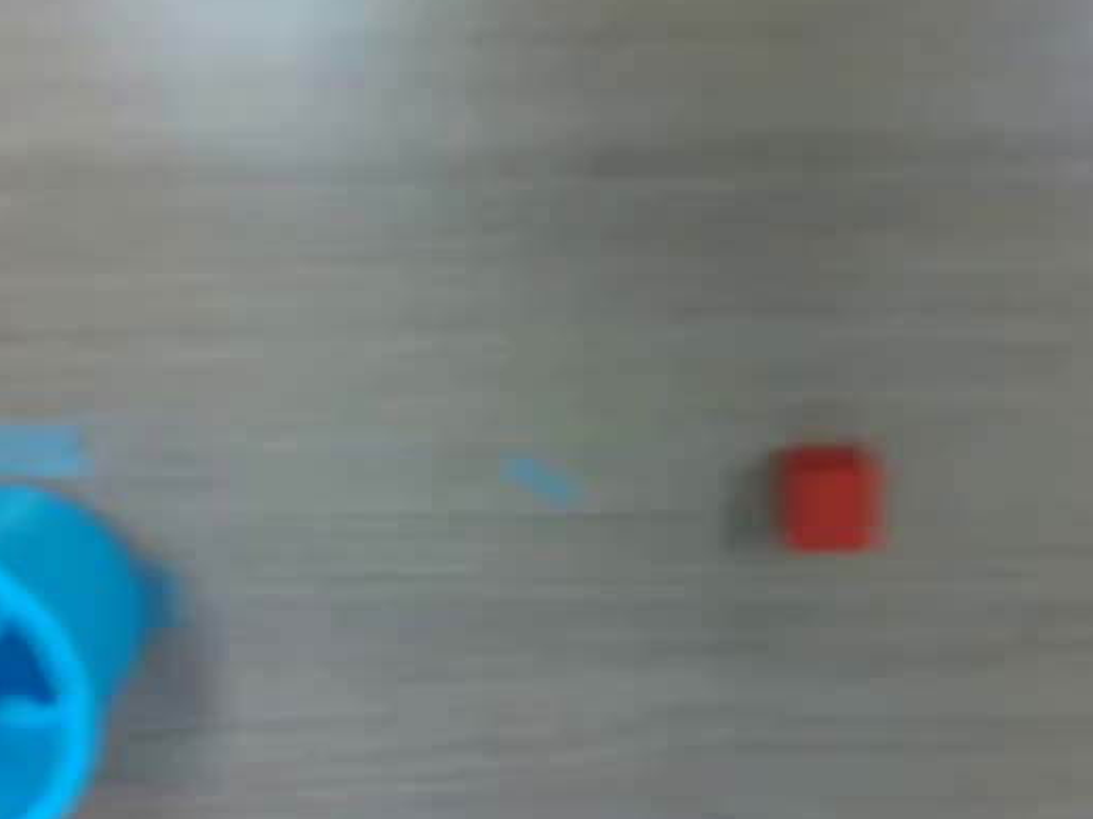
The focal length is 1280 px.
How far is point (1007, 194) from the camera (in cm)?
37.9
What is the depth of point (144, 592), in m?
0.421
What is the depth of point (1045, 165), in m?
0.376
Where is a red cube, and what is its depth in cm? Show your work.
Location: (830, 487)
Edges: (829, 445), (829, 550)
Size in pixels = 550 − 445 = 105 px
Actual size ≈ 3.4 cm
Distance from the camera = focal length × actual size ÷ size in pixels = 1280 × 3.4 ÷ 105 = 41.4 cm
